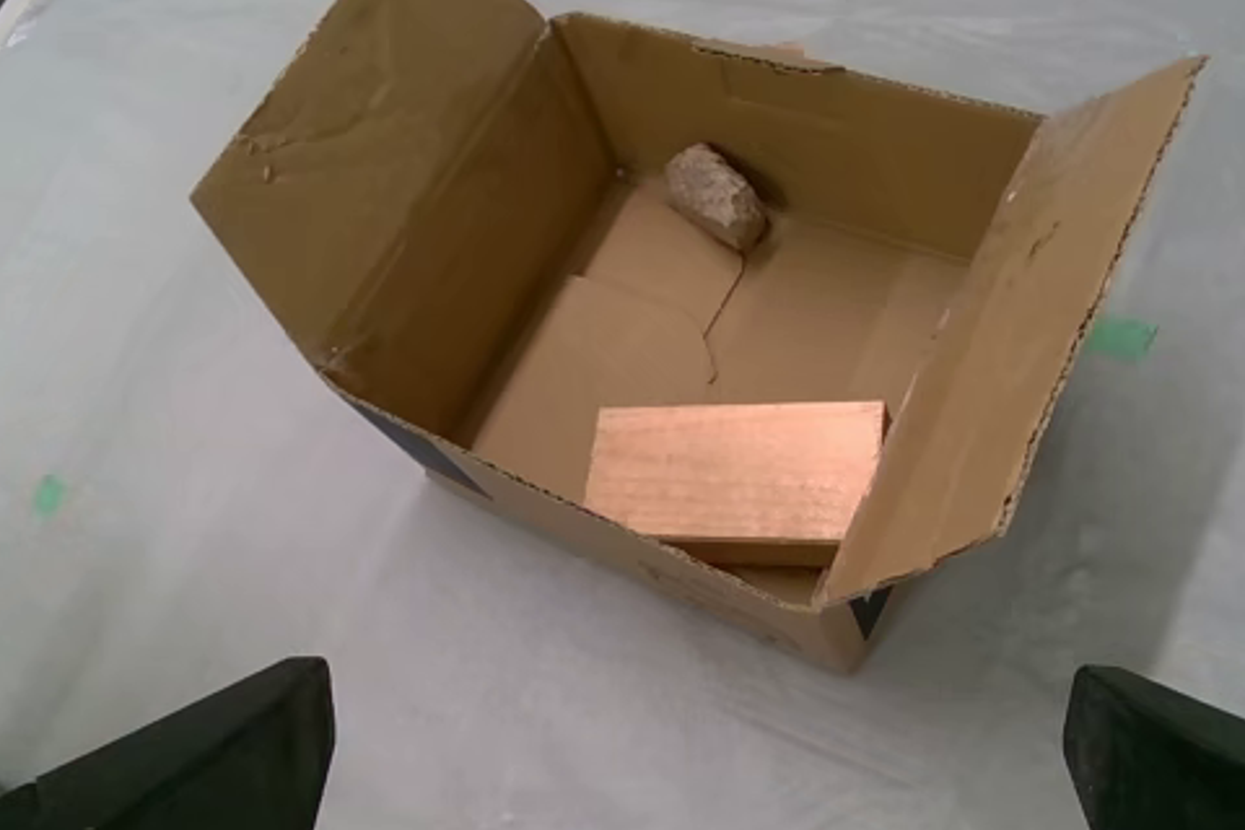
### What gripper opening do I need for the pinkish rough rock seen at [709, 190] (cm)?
About 3.2 cm.

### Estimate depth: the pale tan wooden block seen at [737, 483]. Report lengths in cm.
About 41.5 cm.

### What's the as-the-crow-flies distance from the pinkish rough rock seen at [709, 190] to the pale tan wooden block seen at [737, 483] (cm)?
About 16.0 cm.

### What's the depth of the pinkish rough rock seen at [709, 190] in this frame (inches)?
About 19.0 in.

